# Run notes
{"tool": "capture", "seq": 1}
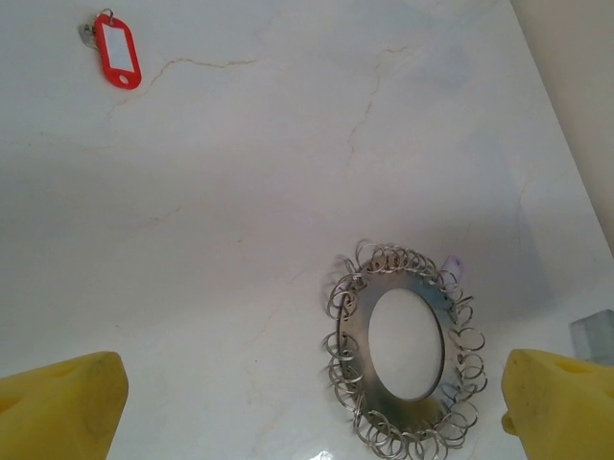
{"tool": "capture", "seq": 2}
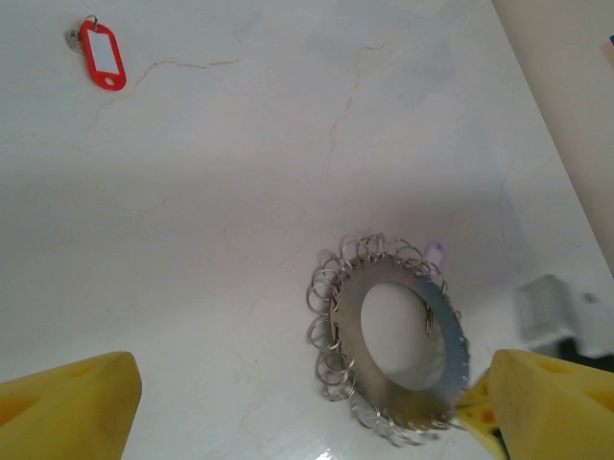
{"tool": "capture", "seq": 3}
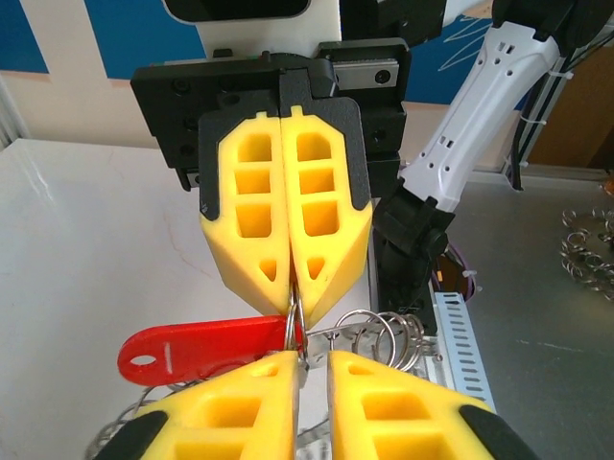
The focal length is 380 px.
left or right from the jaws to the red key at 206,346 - left
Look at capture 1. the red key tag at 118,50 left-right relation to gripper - left
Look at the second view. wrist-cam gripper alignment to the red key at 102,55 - 13 centimeters to the left, then 7 centimeters up
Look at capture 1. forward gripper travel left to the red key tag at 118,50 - 18 centimeters
